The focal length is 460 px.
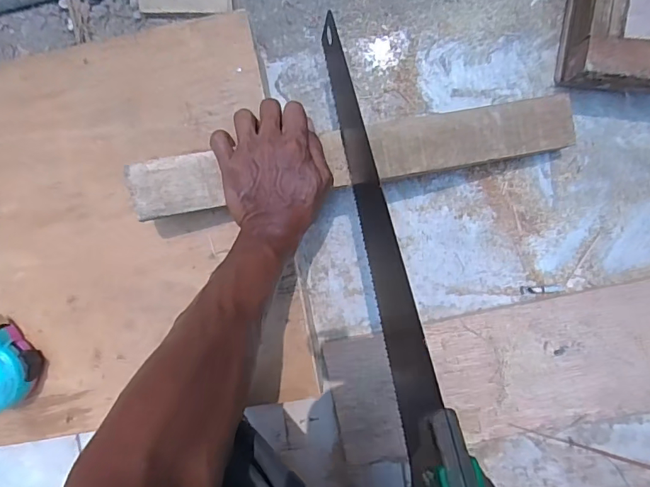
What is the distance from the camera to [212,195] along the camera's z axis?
43.1 cm

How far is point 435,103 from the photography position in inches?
20.70

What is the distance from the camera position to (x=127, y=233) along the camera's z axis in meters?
0.487

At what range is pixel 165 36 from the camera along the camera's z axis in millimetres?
468

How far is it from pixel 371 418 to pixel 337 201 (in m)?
0.260

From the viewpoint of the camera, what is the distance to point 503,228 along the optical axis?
0.528 metres

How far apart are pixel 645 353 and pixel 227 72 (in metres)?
0.549

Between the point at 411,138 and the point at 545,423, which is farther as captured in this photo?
the point at 545,423

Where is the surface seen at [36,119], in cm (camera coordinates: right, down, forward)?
(-29.9, -12.8, 47.7)

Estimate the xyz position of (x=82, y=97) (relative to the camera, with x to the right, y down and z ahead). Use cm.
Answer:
(-25.2, -15.1, 47.7)

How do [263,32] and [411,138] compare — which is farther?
[263,32]

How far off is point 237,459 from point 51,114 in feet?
1.280

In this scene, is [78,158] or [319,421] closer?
[78,158]

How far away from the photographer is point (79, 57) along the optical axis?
47.4 centimetres

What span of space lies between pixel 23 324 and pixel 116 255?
12.8 centimetres

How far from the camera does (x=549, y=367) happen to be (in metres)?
0.524

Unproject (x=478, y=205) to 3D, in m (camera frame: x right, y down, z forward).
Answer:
(0.177, -0.044, 0.530)

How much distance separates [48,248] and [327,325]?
1.040 ft

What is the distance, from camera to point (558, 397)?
1.728 feet

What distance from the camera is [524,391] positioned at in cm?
52.6

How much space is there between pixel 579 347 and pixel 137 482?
19.03 inches
